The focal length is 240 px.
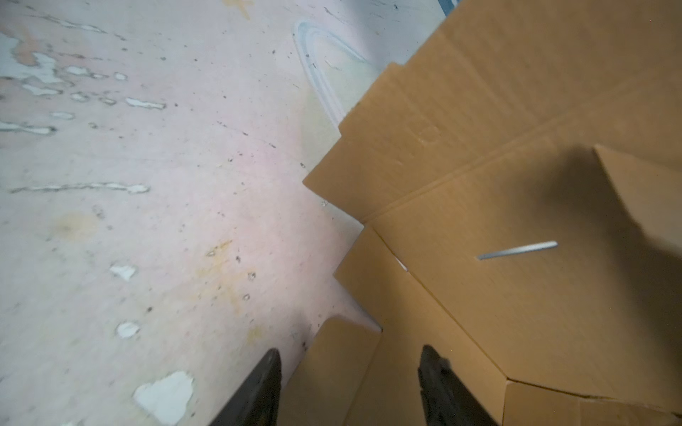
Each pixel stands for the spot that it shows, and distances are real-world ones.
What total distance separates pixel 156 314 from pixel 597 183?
0.182 m

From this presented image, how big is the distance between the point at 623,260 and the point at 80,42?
0.266 m

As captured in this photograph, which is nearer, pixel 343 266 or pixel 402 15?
pixel 343 266

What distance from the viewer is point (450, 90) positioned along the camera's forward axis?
8.2cm

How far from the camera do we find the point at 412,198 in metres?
0.130

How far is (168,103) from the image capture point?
0.133m

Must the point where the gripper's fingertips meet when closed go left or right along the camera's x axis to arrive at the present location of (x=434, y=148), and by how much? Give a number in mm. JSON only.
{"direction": "right", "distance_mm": 38}

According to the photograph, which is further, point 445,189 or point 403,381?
point 403,381

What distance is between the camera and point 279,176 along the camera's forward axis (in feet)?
0.508

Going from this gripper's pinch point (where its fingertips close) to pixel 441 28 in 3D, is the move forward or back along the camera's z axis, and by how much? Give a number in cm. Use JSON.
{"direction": "back", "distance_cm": 2.5}

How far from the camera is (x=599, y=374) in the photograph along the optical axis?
152 millimetres

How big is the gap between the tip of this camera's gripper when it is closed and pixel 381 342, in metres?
0.073

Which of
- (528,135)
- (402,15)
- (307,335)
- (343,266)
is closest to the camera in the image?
(528,135)

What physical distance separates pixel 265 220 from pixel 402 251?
95mm

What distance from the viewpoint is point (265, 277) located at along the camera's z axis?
13.4 cm

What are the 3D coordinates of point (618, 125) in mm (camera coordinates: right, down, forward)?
(82, -27, 71)

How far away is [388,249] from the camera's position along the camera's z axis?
17.9cm

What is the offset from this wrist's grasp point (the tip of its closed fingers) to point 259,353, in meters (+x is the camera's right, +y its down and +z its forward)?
(-0.044, 0.013, 0.027)

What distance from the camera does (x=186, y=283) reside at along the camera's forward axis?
0.378 ft

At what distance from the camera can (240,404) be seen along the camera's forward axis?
6.7 cm

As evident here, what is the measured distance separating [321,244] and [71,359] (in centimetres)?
11.6

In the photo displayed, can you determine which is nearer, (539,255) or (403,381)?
(539,255)

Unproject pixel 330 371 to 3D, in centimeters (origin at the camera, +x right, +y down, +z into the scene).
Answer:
(-0.8, 8.0, 13.7)

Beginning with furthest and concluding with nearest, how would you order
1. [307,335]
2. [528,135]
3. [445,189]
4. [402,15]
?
[402,15], [307,335], [445,189], [528,135]

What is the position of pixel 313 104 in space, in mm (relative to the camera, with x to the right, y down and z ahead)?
(-24, -84, 186)

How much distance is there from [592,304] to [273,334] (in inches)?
6.49

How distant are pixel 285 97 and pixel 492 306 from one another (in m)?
0.199
